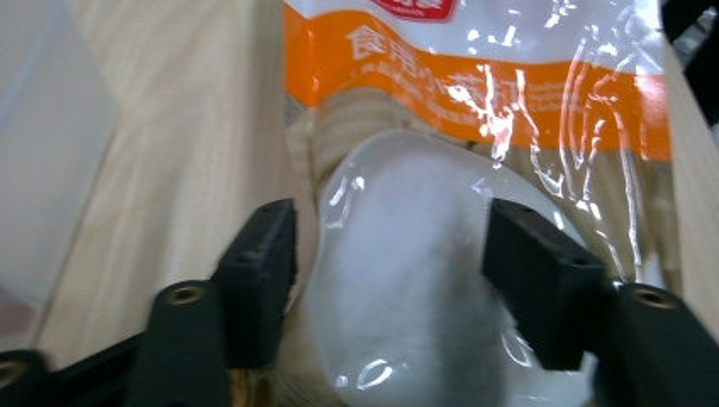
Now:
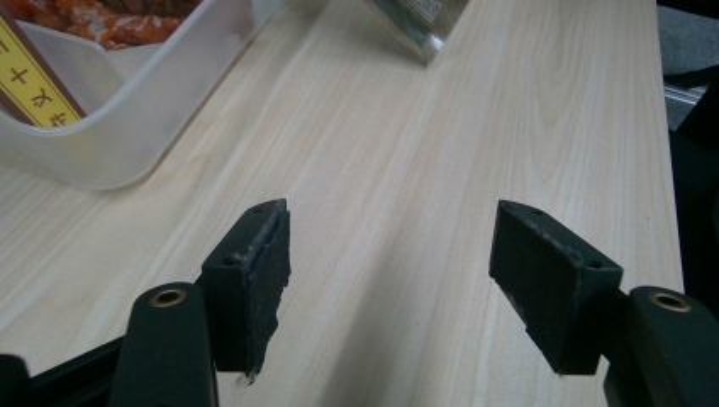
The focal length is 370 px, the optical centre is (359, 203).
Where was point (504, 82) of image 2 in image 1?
hidden
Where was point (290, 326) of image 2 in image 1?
out of view
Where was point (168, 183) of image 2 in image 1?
out of view
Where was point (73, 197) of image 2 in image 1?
out of view
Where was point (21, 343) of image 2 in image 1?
out of view
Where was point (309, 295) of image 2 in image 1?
out of view
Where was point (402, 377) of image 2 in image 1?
out of view
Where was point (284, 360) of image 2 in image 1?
out of view
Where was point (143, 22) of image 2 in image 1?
out of view
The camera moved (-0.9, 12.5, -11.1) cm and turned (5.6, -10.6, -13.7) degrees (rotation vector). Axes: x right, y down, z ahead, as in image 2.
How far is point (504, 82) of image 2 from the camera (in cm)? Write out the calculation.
Same point in image 1: hidden, so can't triangulate
Depth by eye ≈ 23.1 cm
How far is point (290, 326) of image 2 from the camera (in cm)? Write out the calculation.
Same point in image 1: out of view, so can't triangulate
Depth by eye ≈ 14.9 cm
